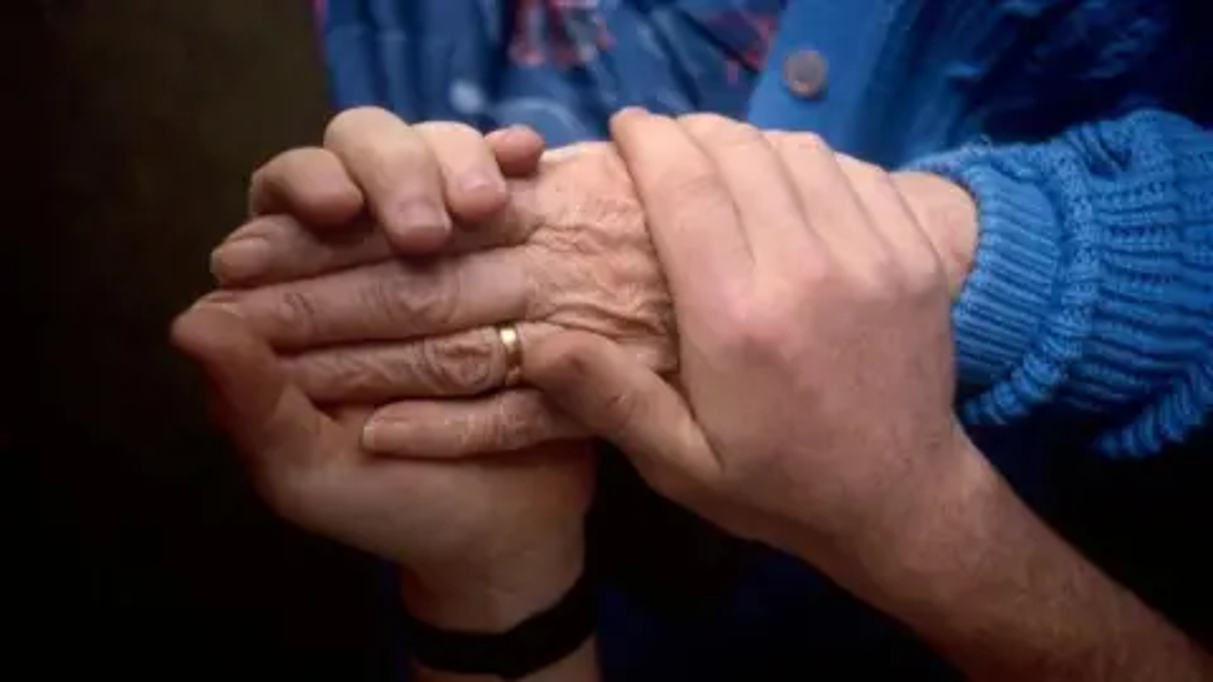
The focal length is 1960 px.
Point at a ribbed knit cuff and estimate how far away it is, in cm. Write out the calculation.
Position in the image: (1001, 266)
Edges: (996, 157), (1004, 418)
Size in pixels = √((1004 - 996)² + (418 - 157)²) = 261 px
True size ≈ 6.8 cm
Depth = focal length × true size / size in pixels = 1960 × 6.8 / 261 = 51.1 cm
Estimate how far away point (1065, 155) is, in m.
0.530
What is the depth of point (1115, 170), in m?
0.528
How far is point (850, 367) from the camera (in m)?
0.478
